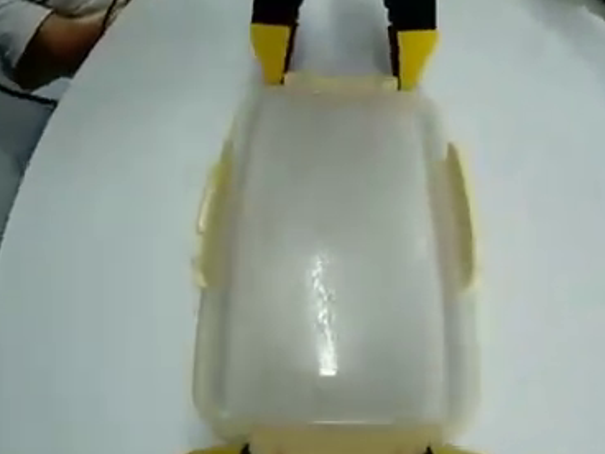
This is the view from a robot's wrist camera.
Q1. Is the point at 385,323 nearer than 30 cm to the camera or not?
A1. Yes

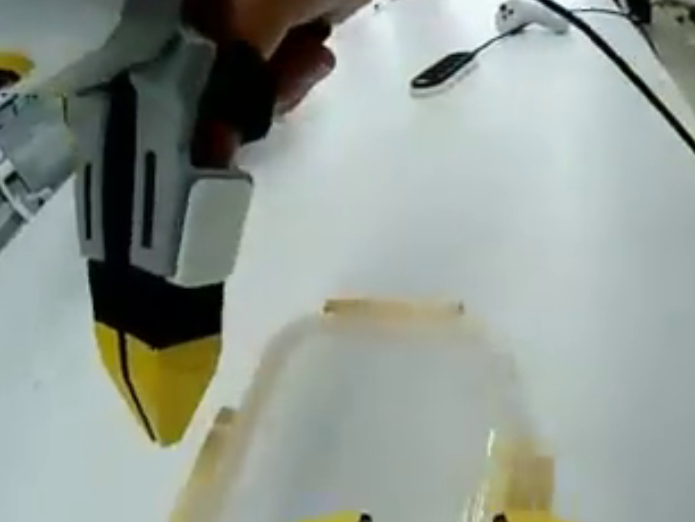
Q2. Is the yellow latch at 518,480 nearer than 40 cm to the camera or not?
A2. Yes

